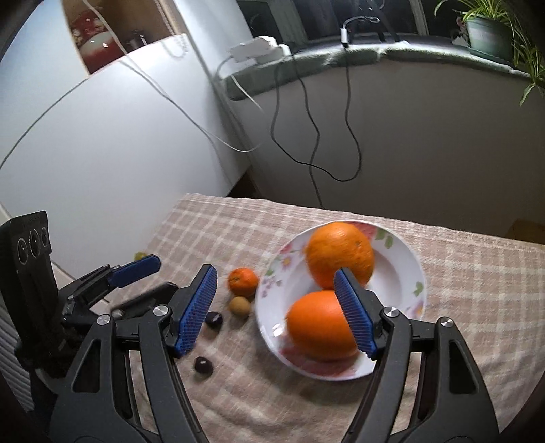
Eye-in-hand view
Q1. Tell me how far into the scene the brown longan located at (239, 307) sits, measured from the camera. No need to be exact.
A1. About 23 cm.

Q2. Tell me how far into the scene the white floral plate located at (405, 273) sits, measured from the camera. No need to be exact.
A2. About 18 cm.

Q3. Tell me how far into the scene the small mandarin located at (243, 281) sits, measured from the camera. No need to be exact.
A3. About 24 cm.

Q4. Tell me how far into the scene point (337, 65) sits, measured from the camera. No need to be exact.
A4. About 34 cm.

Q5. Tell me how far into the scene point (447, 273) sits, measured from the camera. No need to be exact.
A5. About 18 cm.

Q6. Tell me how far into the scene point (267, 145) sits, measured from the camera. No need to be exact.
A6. About 62 cm.

